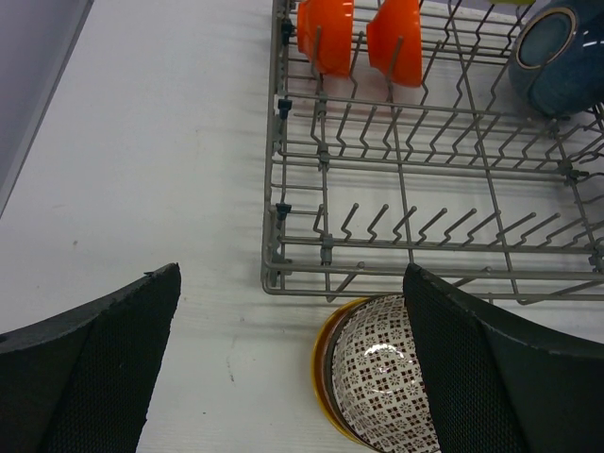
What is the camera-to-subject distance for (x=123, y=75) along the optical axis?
465 millimetres

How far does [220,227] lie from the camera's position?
403mm

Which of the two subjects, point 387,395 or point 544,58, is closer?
point 387,395

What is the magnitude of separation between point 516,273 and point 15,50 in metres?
0.646

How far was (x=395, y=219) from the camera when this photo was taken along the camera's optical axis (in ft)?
1.384

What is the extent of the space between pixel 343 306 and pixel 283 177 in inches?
6.09

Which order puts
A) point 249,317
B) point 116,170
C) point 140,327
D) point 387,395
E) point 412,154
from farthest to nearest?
point 412,154 → point 116,170 → point 249,317 → point 387,395 → point 140,327

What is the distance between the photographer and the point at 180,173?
1.385ft

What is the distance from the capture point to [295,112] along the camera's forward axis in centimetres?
45.4

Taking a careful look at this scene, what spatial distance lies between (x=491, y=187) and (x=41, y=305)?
502 mm

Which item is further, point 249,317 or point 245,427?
point 249,317

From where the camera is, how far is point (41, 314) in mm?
350

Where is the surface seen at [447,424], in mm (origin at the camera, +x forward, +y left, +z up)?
(104, -40, -55)

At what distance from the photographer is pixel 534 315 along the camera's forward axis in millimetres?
408

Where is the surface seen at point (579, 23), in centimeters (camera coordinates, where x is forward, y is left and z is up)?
(39.2, -29.2, 22.2)

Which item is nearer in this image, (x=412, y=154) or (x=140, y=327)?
(x=140, y=327)

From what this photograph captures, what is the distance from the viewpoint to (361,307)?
0.969ft

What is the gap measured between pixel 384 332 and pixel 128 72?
0.444 metres

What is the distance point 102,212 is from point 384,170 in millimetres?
320

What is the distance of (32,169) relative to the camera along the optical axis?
15.90 inches

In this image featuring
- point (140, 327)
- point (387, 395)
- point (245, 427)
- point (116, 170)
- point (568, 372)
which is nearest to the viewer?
point (568, 372)

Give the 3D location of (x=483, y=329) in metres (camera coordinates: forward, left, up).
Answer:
(0.086, -0.041, -0.024)

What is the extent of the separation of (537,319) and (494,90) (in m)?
0.309
